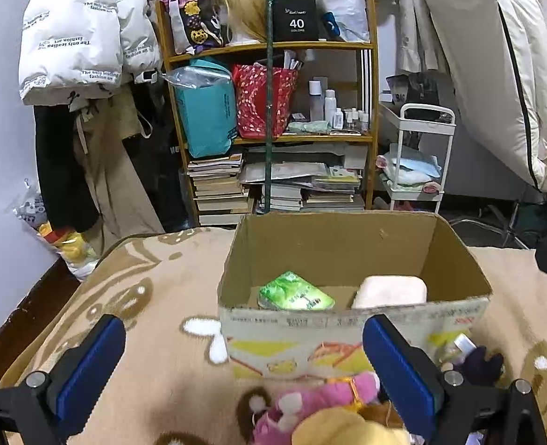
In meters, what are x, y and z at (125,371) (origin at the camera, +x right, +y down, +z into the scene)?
(-0.164, 0.169, 0.263)

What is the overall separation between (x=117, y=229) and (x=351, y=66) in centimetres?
114.7

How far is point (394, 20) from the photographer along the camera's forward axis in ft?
2.962

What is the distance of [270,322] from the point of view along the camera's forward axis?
0.680 feet

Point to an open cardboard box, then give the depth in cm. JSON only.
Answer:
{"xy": [342, 327], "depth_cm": 20.7}

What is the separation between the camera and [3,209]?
69.2 cm

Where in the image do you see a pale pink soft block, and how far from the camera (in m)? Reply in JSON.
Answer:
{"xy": [391, 292], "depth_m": 0.280}

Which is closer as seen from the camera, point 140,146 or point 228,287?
point 228,287

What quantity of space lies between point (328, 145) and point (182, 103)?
0.532 meters

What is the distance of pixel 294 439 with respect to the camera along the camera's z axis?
16.2cm

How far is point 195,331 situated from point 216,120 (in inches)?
28.83

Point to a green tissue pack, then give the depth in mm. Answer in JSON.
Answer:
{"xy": [295, 297], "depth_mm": 310}

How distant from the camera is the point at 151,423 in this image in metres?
0.211

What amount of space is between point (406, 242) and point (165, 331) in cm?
31.5

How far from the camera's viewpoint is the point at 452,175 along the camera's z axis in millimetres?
1233

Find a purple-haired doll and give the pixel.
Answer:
(478, 364)

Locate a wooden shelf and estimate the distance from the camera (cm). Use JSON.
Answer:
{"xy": [330, 138], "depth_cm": 94.1}

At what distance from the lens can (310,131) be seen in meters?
0.962

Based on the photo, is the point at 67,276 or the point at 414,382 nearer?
the point at 414,382

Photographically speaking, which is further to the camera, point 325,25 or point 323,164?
point 323,164

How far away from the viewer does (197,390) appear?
9.71 inches

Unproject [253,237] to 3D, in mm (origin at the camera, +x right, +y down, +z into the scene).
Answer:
(-23, 17, 337)

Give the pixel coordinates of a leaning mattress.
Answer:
[496, 70]
